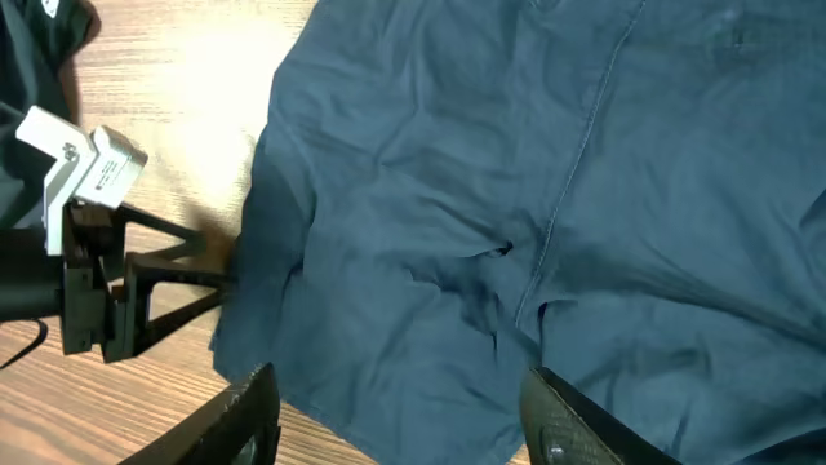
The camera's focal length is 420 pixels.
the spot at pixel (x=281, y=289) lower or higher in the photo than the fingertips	higher
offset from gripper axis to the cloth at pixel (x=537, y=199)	8.7 centimeters to the right, 2.9 centimeters down
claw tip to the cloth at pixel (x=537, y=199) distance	22.1 centimeters
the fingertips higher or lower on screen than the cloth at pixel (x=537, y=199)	lower
